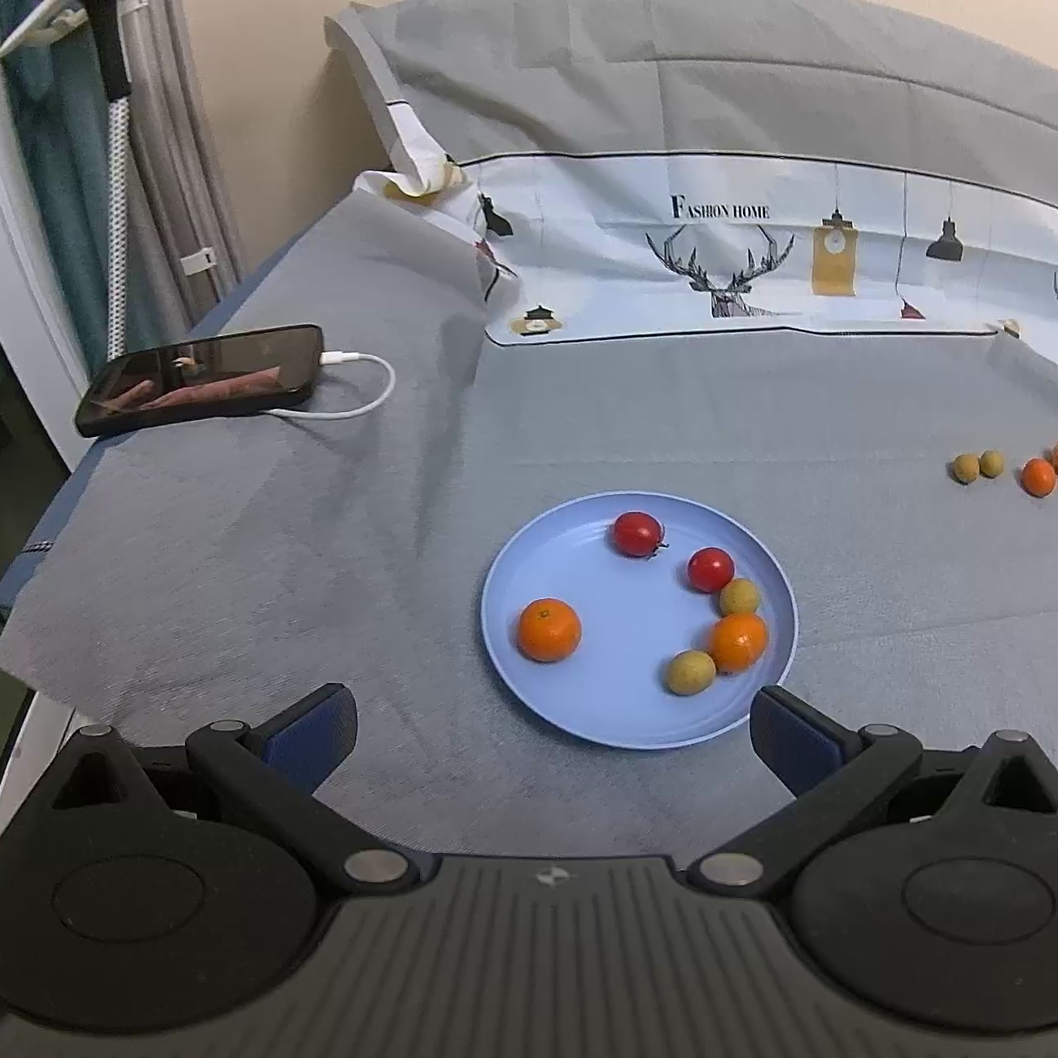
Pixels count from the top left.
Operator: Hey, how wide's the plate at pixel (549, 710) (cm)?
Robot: Roughly 20.1 cm.
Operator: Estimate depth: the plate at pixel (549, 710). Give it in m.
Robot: Roughly 0.346 m.
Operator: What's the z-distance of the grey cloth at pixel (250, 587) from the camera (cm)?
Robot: It's about 25.8 cm away.
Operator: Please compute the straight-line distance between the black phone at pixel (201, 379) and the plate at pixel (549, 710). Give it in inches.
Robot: roughly 11.4 in
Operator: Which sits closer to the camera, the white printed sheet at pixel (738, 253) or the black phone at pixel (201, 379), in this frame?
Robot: The black phone is closer.
